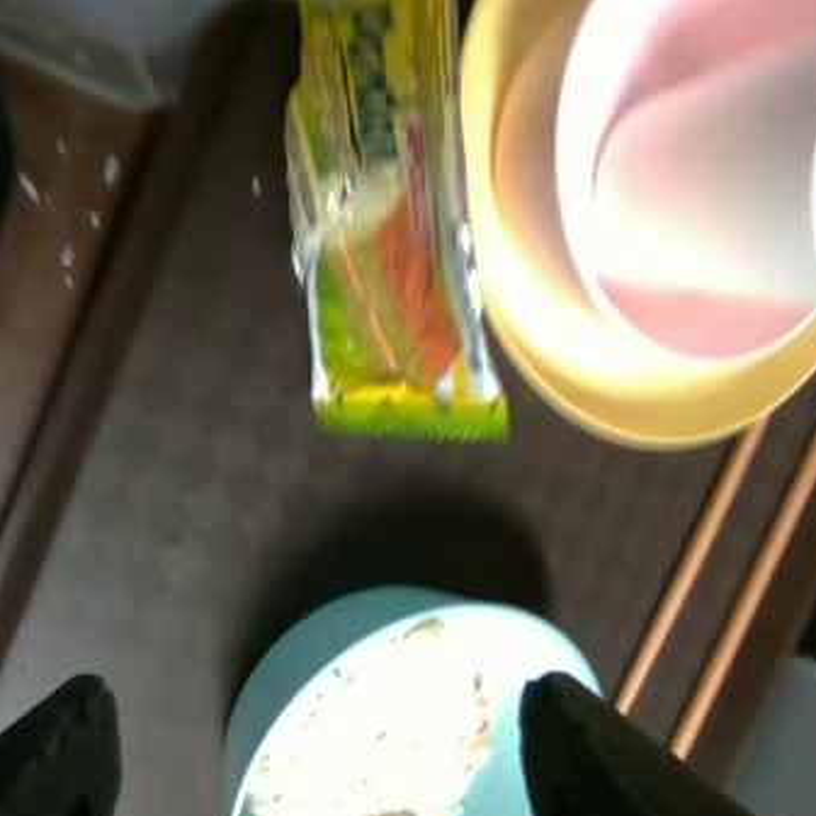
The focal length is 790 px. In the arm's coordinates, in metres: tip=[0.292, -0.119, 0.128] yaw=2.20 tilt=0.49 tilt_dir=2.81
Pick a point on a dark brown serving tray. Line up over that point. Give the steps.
Dark brown serving tray: pixel (207, 516)
Where the gripper would land: (117, 475)
Offset right in the image ~ 0.026 m
Offset up in the image ~ -0.014 m
Image right, in the arm's axes = (cos(yaw), sin(yaw)) = (cos(2.20), sin(2.20)) = (-0.589, 0.808)
Image up, in the arm's axes = (-sin(yaw), cos(yaw)) = (-0.808, -0.589)
Move = offset right * image right + offset up * image up = 0.026 * (-0.589, 0.808) + (-0.014) * (-0.808, -0.589) = (-0.004, 0.029) m
Goal = tip + move = (0.292, -0.119) + (-0.004, 0.029) = (0.288, -0.090) m
Length of the move = sqrt((-0.004)**2 + 0.029**2) = 0.029 m
Lined up before moving (within 0.02 m)? 0.029 >= 0.02, so no
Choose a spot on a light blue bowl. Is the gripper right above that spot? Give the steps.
Light blue bowl: pixel (360, 618)
Where the gripper would land: (117, 475)
Offset right in the image ~ 0.063 m
Offset up in the image ~ -0.042 m
Image right, in the arm's axes = (cos(yaw), sin(yaw)) = (cos(2.20), sin(2.20)) = (-0.589, 0.808)
Image up, in the arm's axes = (-sin(yaw), cos(yaw)) = (-0.808, -0.589)
Move = offset right * image right + offset up * image up = 0.063 * (-0.589, 0.808) + (-0.042) * (-0.808, -0.589) = (-0.003, 0.076) m
Goal = tip + move = (0.292, -0.119) + (-0.003, 0.076) = (0.289, -0.043) m
Length of the move = sqrt((-0.003)**2 + 0.076**2) = 0.076 m
Lined up (within 0.02 m)? 0.076 >= 0.02, so no
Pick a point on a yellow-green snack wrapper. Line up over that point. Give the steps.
Yellow-green snack wrapper: pixel (382, 251)
Where the gripper would land: (117, 475)
Offset right in the image ~ 0.069 m
Offset up in the image ~ 0.061 m
Image right, in the arm's axes = (cos(yaw), sin(yaw)) = (cos(2.20), sin(2.20)) = (-0.589, 0.808)
Image up, in the arm's axes = (-sin(yaw), cos(yaw)) = (-0.808, -0.589)
Move = offset right * image right + offset up * image up = 0.069 * (-0.589, 0.808) + 0.061 * (-0.808, -0.589) = (-0.090, 0.020) m
Goal = tip + move = (0.292, -0.119) + (-0.090, 0.020) = (0.202, -0.099) m
Length of the move = sqrt((-0.090)**2 + 0.020**2) = 0.092 m
Lined up before moving (within 0.02 m)? 0.092 >= 0.02, so no
